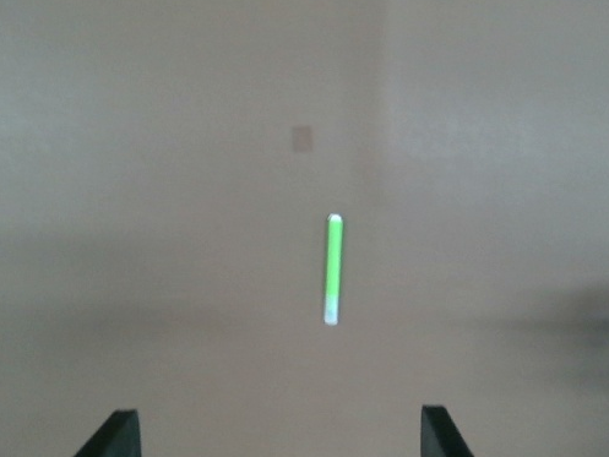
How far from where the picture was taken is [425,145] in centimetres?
57.0

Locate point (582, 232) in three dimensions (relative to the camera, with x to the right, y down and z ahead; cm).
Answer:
(35.0, 0.5, 58.7)

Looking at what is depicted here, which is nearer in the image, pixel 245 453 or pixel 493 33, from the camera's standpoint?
pixel 493 33

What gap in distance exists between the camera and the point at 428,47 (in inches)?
21.98

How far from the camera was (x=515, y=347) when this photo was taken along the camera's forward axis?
1.965 feet

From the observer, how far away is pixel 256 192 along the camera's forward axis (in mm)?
568

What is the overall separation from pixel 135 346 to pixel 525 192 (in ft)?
1.688

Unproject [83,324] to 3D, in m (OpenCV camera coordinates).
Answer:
(-0.267, 0.116, 0.575)

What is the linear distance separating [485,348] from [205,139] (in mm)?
435

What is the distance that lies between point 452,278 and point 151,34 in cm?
46.0

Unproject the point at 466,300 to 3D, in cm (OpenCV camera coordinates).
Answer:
(20.3, 9.1, 59.1)

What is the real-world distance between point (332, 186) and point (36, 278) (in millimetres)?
371

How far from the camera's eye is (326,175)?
22.40 inches

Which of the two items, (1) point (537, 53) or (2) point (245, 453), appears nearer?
(1) point (537, 53)

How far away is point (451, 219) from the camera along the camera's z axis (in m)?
0.580

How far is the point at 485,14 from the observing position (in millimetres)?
557

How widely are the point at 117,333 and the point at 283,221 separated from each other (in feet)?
0.805

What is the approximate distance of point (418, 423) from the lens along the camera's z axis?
0.604 m

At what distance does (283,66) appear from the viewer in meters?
0.554

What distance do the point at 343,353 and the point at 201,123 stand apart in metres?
0.328
